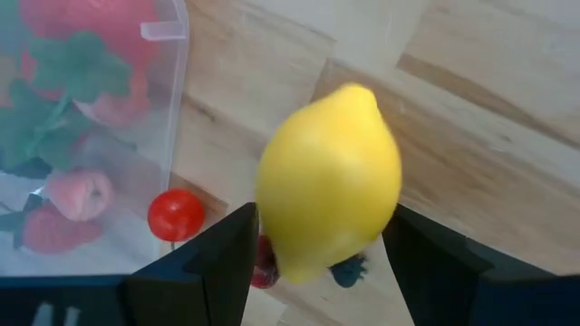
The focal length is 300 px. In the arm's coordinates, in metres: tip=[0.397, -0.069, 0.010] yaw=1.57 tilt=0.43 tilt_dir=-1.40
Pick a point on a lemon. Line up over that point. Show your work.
Lemon: pixel (328, 179)
Where the gripper would land: (322, 215)
Error right in the picture ≈ 0.005 m
Error up in the picture ≈ 0.023 m
Picture right, in the arm's axes = (cos(yaw), sin(yaw)) = (cos(1.57), sin(1.57)) = (0.001, 1.000)
Picture up, in the arm's axes = (-sin(yaw), cos(yaw)) = (-1.000, 0.001)
Move = error right × picture right + error up × picture up = 0.005 × (0.001, 1.000) + 0.023 × (-1.000, 0.001) = (-0.023, 0.005) m
New position = tip + move = (0.397, -0.069) + (-0.023, 0.005) = (0.374, -0.064) m
Distance to move = √((-0.023)² + 0.005²) = 0.024 m
Lined up before the move (within 0.02 m)? 0.024 ≥ 0.02, so no
